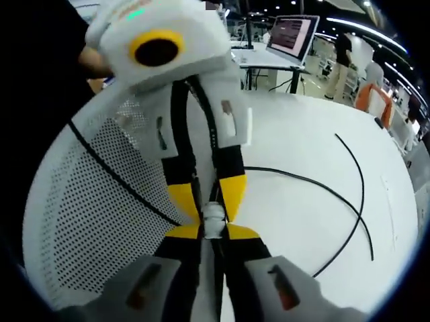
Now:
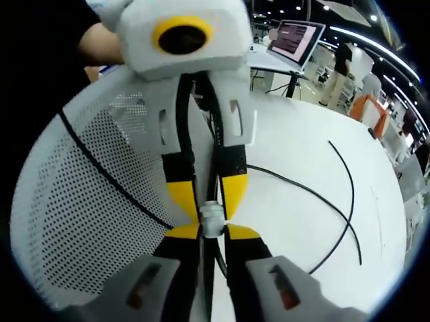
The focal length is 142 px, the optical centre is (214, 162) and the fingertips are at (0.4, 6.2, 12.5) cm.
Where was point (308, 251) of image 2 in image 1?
[318, 247]
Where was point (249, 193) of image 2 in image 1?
[252, 193]
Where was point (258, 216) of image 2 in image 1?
[265, 214]
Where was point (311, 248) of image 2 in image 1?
[321, 244]
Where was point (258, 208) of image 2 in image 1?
[265, 206]
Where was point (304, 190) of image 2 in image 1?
[313, 184]
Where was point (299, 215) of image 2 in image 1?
[308, 210]
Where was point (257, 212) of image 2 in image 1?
[263, 210]
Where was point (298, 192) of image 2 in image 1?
[306, 187]
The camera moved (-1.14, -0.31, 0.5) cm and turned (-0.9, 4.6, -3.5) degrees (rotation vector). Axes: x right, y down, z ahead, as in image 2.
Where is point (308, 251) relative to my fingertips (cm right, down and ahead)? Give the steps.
Match in image 1: (318, 247)
Lens distortion: too large to triangulate
Depth by eye ≈ 18.6 cm
Right of the camera ≈ 17.9 cm
Down from the camera ≈ 17.1 cm
From the fingertips = (right, down, depth) − fingertips = (17.9, 17.1, 18.6) − (0.4, 6.2, 12.5) = (17.5, 10.9, 6.1) cm
Between the fingers? no
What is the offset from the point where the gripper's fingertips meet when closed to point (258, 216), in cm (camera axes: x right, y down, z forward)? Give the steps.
Match in image 1: (265, 214)
Lens distortion: small
Without the rotation = (265, 214) rotated by (0.9, -4.6, 3.5) degrees = (249, 213)
Shift in x = 249 − 258 = -9 px, too small to triangulate
Depth by eye ≈ 23.5 cm
Right of the camera ≈ 7.8 cm
Down from the camera ≈ 9.7 cm
From the fingertips = (right, down, depth) − fingertips = (7.8, 9.7, 23.5) − (0.4, 6.2, 12.5) = (7.4, 3.5, 11.0) cm
Between the fingers? no
